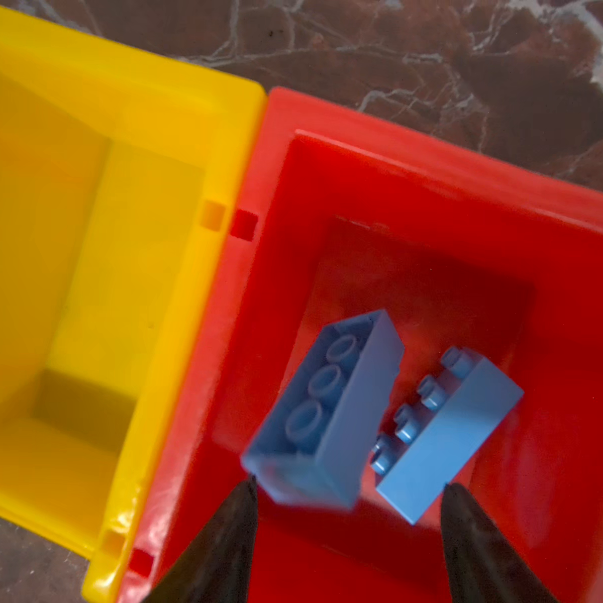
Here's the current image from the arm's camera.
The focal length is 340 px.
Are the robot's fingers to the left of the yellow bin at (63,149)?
no
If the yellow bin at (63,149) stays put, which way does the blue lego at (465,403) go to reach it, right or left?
left
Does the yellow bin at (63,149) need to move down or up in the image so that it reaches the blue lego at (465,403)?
down
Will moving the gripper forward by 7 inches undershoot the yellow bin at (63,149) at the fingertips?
no
